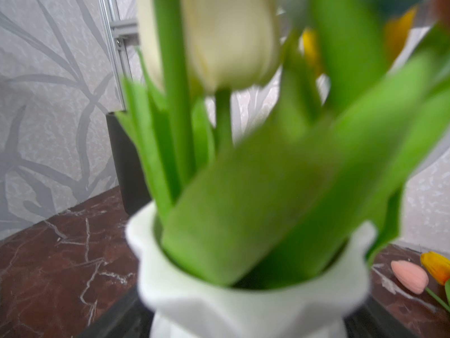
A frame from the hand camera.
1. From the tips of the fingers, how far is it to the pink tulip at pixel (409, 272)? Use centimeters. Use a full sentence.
From the end effector fingertips to the pink tulip at pixel (409, 272) it is 32.7 centimeters.
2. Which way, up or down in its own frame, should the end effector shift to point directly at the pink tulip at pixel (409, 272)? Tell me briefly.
It's down.
